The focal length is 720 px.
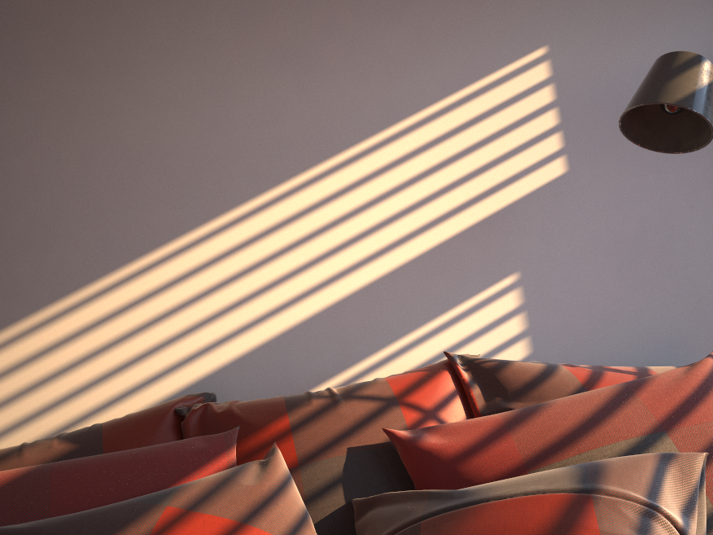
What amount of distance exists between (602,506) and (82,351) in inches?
53.4

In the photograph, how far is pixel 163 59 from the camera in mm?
1994

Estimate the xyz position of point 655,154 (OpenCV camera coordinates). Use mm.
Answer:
(879, -332, 2126)

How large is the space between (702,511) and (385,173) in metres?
1.18

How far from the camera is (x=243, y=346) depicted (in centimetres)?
192

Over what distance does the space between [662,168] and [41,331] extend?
179cm

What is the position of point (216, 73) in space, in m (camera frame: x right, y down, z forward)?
(-0.38, -0.53, 2.01)

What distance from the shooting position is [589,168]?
2098 mm

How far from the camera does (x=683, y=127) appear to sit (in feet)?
5.35

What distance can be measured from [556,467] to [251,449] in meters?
0.65

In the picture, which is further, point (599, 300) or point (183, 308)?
point (599, 300)

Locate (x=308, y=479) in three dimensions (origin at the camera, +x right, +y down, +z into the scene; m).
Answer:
(-0.10, 0.44, 1.49)

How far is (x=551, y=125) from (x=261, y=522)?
1.41 metres

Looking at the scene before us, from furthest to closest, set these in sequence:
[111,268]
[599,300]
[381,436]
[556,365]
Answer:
[599,300], [111,268], [556,365], [381,436]

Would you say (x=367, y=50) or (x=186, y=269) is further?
(x=367, y=50)

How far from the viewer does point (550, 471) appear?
3.96ft

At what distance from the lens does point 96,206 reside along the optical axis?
192 centimetres

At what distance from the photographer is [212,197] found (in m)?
1.96

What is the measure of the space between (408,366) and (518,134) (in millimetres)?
739

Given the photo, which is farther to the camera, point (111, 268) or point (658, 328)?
point (658, 328)

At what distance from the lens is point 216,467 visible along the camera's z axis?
148 centimetres

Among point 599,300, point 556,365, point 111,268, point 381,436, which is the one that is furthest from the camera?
point 599,300

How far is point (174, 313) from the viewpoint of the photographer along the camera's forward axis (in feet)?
6.27
